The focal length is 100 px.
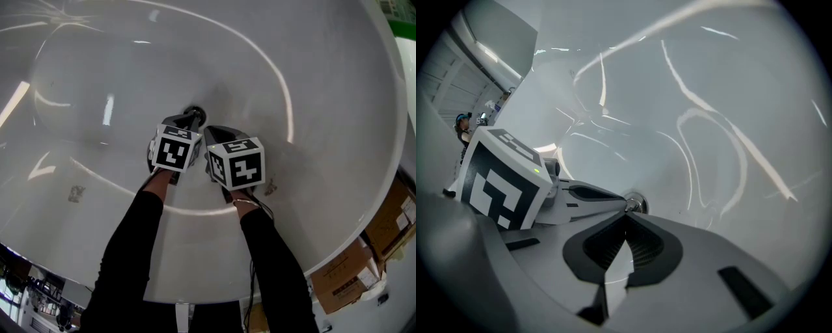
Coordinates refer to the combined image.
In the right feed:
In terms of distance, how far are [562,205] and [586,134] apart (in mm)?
327

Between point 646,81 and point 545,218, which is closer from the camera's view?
point 545,218

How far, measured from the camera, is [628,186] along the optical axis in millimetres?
206

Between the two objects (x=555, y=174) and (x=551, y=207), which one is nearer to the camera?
(x=551, y=207)

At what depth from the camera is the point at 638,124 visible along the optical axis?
20.0 cm

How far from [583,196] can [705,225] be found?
0.575 ft

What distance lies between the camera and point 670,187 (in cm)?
14.8

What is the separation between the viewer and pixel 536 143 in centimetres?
54.6

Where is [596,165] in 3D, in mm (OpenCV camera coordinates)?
(-83, 3, 285)

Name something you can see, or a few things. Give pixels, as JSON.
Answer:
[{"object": "stopper", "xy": [635, 203]}]

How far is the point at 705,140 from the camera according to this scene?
0.113 meters

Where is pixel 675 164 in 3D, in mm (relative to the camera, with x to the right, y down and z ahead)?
(80, 1, 145)

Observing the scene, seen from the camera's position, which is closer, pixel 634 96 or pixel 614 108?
pixel 634 96

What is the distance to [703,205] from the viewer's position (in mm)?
108

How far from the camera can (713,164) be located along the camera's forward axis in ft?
0.343

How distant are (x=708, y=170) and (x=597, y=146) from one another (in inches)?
11.24

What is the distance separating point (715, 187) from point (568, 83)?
20.59 inches

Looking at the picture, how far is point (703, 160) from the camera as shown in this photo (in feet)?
0.379
